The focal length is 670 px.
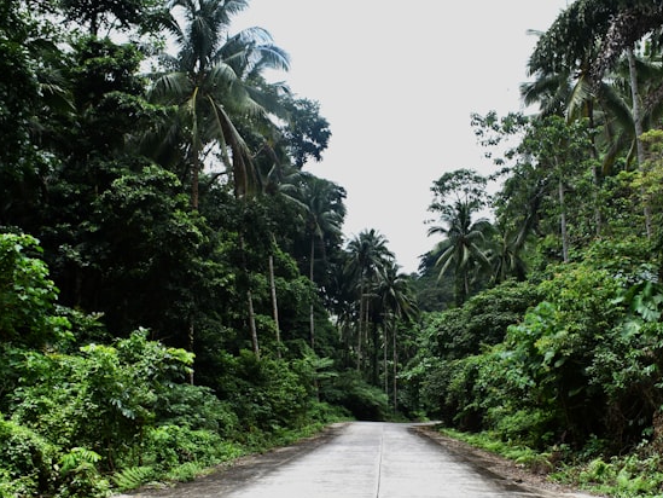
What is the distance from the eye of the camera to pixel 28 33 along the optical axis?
18.3 metres

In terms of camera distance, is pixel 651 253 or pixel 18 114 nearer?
pixel 651 253

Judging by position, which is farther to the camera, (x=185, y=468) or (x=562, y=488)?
(x=185, y=468)

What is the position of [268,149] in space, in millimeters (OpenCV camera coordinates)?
(-2943, -4700, 32799)

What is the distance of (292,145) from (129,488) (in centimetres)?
3856

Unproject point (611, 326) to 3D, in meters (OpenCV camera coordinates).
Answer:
(5.30, 1.47, 12.20)

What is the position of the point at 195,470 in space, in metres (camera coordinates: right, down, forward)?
(-2.54, 4.15, 12.35)

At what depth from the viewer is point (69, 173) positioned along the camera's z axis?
754 inches

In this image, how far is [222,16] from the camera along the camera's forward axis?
23.6 meters

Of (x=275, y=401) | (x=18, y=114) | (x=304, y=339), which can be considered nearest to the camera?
(x=18, y=114)

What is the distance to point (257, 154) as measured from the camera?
29.3 metres

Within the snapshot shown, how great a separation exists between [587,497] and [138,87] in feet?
54.0

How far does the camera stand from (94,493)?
910cm

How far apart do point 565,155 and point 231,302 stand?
13192 millimetres

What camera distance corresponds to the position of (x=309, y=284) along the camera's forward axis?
125ft

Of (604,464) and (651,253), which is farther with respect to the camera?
(651,253)

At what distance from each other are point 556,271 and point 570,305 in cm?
589

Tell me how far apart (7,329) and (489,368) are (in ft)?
38.5

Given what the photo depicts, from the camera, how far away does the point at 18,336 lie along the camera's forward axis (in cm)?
1134

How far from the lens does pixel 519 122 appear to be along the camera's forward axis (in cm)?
2435

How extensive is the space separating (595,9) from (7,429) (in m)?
17.0

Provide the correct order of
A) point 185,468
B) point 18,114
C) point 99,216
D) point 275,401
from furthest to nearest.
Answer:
point 275,401 > point 99,216 > point 18,114 > point 185,468

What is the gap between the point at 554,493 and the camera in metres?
9.51
